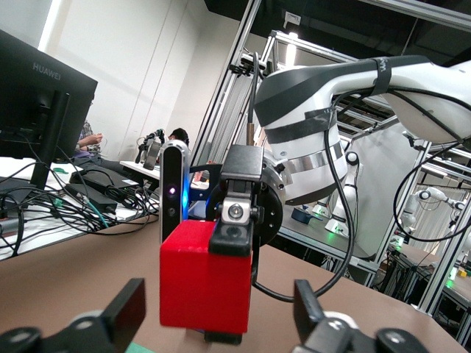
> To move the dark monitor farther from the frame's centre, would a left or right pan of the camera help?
Right
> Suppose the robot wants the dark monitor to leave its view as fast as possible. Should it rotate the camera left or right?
Right
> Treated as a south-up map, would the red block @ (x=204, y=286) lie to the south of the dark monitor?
No
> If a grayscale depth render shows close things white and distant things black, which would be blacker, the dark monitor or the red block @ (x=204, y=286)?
The dark monitor
